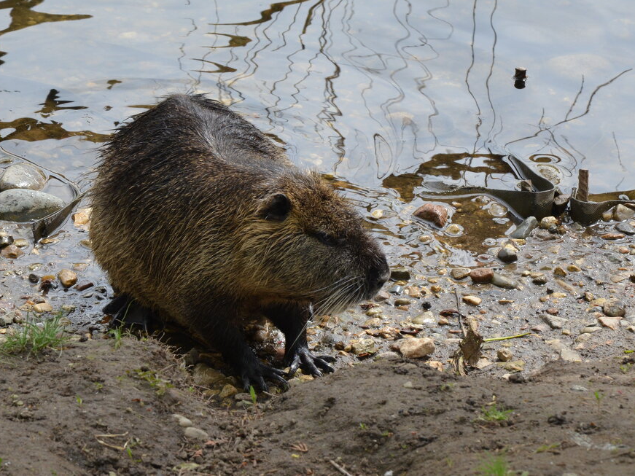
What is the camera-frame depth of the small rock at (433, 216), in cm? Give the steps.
Edge pixels: (416, 209), (446, 223)
Physical span across the view ≈ 21.7 cm
Span in the image = √((446 - 416)² + (223 - 209)²) = 33 px
Focal length ≈ 850 px
Distance from the camera = focal length · physical span / span in the image = 850 · 21.7 / 33 = 558.9 cm
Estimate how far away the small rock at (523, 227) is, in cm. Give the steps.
Edge pixels: (513, 238), (534, 217)
Physical span across the view ≈ 19.6 cm
Span in the image = √((534 - 513)² + (238 - 217)²) = 30 px
Distance from the camera = focal length · physical span / span in the image = 850 · 19.6 / 30 = 555.3 cm
